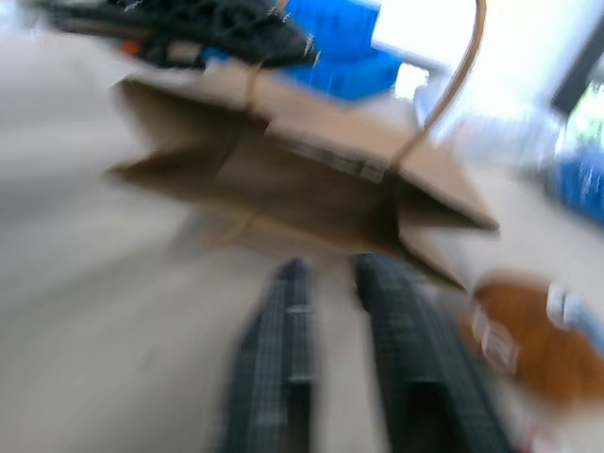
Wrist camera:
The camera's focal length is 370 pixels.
Any idea how far the spot at (529, 341) is from the point at (146, 263)? (in cm)
Answer: around 23.3 centimeters
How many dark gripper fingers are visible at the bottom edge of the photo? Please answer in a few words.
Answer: Two gripper fingers
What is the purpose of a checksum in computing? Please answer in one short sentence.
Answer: A checksum helps to detect errors in stored or transmitted data.
In terms of distance to the camera, which is greater: the point at (234, 378) or the point at (152, 258)?
Answer: the point at (152, 258)
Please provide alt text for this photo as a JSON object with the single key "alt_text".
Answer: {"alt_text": "A blurry view from a robotic gripper of an open brown paper bag lying on a pale surface, with other objects around it."}
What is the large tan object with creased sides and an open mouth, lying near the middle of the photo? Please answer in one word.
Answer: Bag
what depth is the spot at (529, 341) at
(in cm)
Answer: around 20.5 centimeters
Length of the straight line joining the point at (234, 378) and the point at (530, 119)? (in cm)
Answer: around 52.9 centimeters
